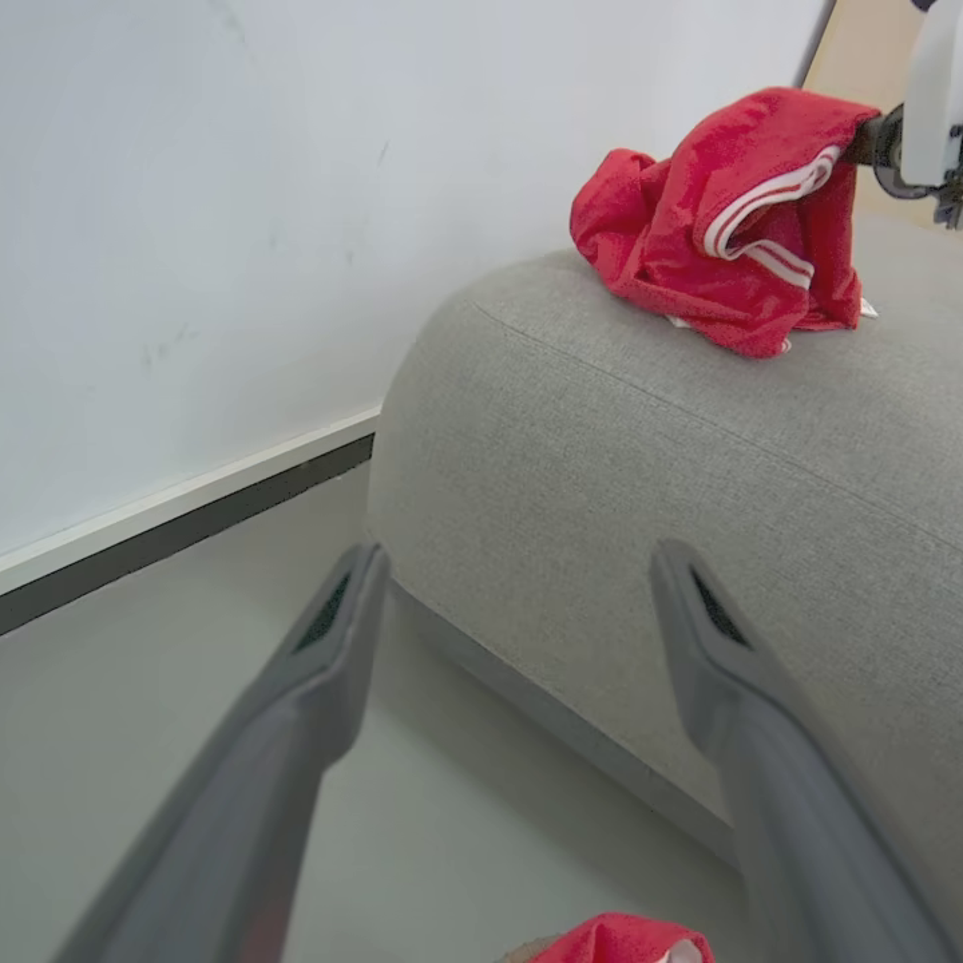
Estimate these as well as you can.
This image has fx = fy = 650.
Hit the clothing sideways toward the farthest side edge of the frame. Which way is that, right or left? left
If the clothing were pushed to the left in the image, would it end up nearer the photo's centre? yes
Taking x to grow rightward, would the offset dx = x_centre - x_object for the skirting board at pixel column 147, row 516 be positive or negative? positive
